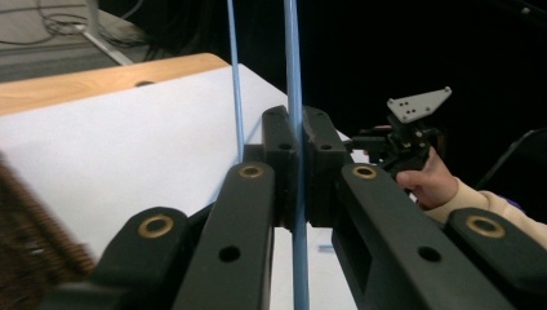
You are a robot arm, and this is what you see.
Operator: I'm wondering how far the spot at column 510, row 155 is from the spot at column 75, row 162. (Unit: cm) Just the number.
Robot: 129.9
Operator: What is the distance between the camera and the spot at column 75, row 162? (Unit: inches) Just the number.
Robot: 13.3
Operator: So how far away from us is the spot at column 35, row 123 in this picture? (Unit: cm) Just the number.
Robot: 35.8
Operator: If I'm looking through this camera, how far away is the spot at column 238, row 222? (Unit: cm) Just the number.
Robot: 6.0
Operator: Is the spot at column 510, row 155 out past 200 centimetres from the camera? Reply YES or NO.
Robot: NO
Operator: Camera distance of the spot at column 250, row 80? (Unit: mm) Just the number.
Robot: 650
